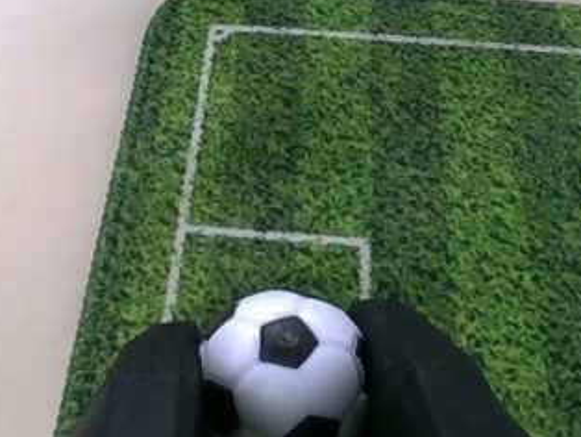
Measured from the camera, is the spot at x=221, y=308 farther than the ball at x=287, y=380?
yes

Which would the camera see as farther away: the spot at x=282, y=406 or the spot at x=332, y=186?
spot at x=332, y=186

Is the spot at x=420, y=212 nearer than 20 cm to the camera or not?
yes

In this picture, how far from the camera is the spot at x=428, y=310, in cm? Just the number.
10.9

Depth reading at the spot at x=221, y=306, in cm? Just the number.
10.6

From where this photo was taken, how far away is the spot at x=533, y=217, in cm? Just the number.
12.0

